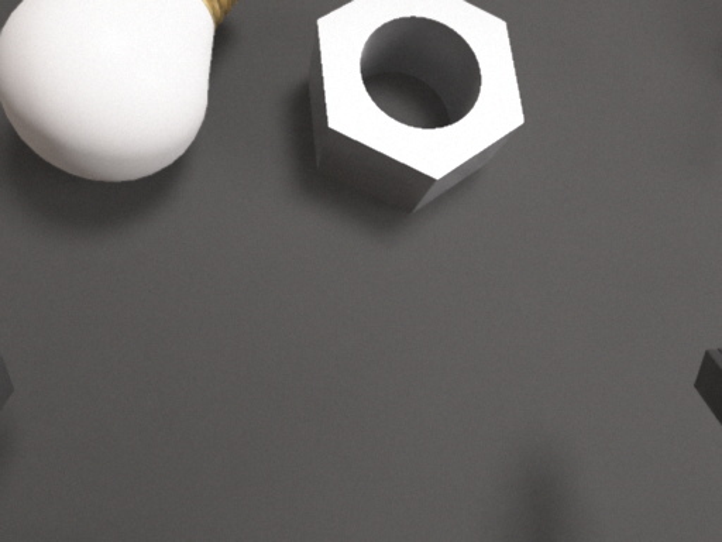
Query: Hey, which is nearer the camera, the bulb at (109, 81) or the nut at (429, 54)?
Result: the bulb
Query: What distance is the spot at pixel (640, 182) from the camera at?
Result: approximately 0.150 m
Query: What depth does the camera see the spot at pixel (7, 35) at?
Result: approximately 0.101 m
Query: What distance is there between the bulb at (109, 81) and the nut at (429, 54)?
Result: approximately 0.068 m
